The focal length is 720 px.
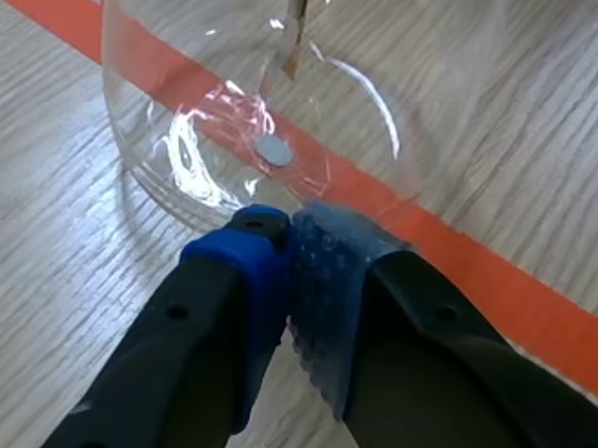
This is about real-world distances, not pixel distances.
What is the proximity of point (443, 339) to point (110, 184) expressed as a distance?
0.131 m

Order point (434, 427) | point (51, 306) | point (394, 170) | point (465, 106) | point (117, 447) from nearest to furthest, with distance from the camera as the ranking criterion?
point (117, 447), point (434, 427), point (51, 306), point (394, 170), point (465, 106)

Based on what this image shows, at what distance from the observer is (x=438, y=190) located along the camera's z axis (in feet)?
0.687

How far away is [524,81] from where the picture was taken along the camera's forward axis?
23.7 cm

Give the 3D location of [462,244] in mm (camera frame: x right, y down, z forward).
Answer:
(44, 6, 199)

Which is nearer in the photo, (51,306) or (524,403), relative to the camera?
(524,403)

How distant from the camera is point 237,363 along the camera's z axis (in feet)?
0.353

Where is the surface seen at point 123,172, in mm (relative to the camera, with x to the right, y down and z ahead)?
(-50, -15, 199)

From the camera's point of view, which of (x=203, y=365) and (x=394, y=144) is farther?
(x=394, y=144)

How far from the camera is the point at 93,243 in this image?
7.31 inches

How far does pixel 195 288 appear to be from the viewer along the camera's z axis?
0.099 metres

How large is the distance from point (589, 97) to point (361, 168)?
9.1 cm

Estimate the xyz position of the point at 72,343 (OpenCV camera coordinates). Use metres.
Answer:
(-0.055, 0.029, 0.171)

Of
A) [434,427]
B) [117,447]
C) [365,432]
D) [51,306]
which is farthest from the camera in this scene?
[51,306]

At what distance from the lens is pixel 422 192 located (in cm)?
20.6

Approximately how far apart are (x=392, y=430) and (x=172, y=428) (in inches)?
1.53

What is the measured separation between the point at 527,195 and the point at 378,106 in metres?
0.050

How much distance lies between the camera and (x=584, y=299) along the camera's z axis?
196mm

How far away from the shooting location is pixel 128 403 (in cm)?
7.5

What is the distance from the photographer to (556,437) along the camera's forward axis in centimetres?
7.2

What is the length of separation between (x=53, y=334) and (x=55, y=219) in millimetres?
33

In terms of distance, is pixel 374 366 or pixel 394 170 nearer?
pixel 374 366

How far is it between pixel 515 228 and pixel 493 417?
0.444 ft
